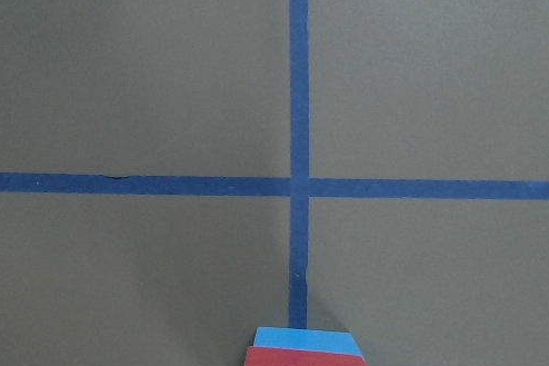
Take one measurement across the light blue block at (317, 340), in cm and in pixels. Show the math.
Actual span: about 5.0 cm
Opposite edges: (255, 335), (357, 344)
Apparent span = sqrt((357 - 255)^2 + (344 - 335)^2) = 102 px
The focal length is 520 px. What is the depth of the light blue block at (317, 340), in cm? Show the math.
Depth = focal length * actual span / apparent span = 520 * 5.0 / 102 = 25.5 cm
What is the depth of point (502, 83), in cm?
27.6
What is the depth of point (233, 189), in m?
0.274
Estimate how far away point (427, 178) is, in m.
0.276
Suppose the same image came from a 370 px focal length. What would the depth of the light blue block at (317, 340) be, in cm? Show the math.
Depth = focal length * actual span / apparent span = 370 * 5.0 / 102 = 18.1 cm
